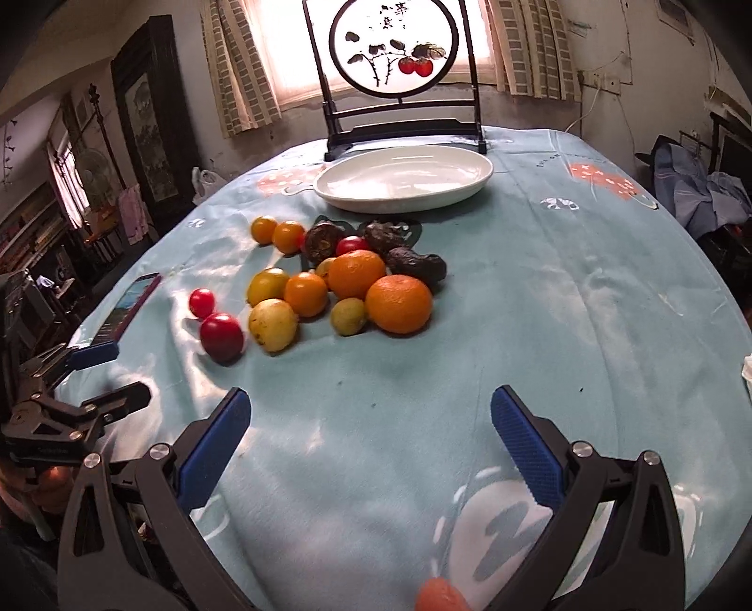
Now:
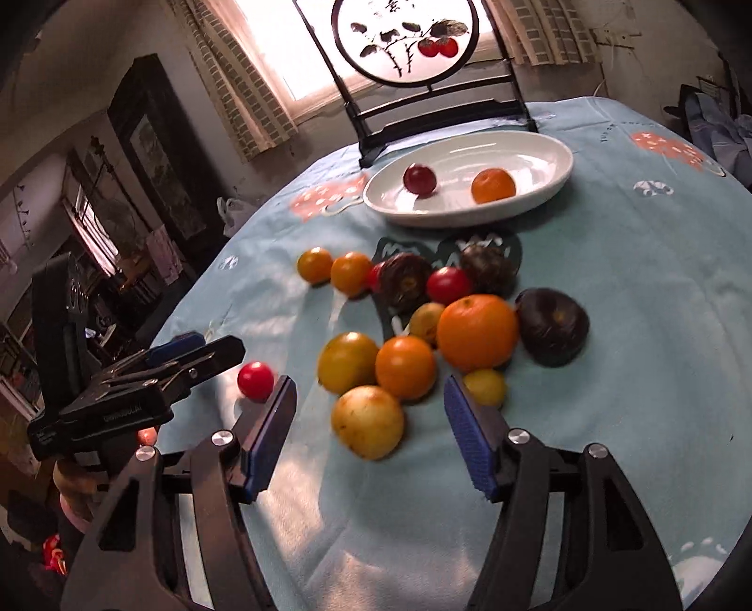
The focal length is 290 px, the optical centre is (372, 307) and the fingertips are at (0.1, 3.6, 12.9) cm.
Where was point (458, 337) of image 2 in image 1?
[340, 274]
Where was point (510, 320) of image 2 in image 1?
[380, 267]
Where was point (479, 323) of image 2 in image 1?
[355, 266]
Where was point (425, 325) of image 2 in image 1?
[325, 269]
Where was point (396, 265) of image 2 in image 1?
[317, 229]
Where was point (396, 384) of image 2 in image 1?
[296, 301]
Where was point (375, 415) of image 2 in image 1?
[276, 312]
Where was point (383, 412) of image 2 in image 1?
[282, 312]
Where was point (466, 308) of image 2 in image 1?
[349, 255]
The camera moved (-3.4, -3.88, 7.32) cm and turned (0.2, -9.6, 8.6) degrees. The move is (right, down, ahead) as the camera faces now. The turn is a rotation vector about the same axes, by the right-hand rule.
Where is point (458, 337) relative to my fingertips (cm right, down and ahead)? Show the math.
In image 1: (340, 274)
Lens distortion: small
Corrected for the turn = (340, 274) rotated by (-0.2, 9.6, -8.6) degrees = (384, 277)
Parallax in x = 384 − 458 = -74 px
Pixels from centre = 384 − 372 = 12 px
Depth = (focal length × move right − pixels from centre × move ahead) ÷ parallax = (290 × (-3.4) − 12 × 7.32) ÷ (-74) = (-986 − 87.84) ÷ (-74) = -1073.84 ÷ (-74) = 14.5 cm
Right of the camera ≈ 4.5 cm
Down from the camera ≈ 1.6 cm
Offset = (right, down, depth) − fingertips = (4.5, 1.6, 14.5) − (0.1, 3.6, 12.9) = (4.4, -2.0, 1.6) cm
Between the fingers? no
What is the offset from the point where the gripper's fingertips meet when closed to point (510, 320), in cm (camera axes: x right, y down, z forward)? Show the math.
In image 1: (380, 267)
Lens distortion: too large to triangulate
Depth ≈ 13.6 cm
Right of the camera ≈ 7.1 cm
Down from the camera ≈ 0.7 cm
Offset = (right, down, depth) − fingertips = (7.1, 0.7, 13.6) − (0.1, 3.6, 12.9) = (7.0, -2.9, 0.7) cm
Between the fingers? no
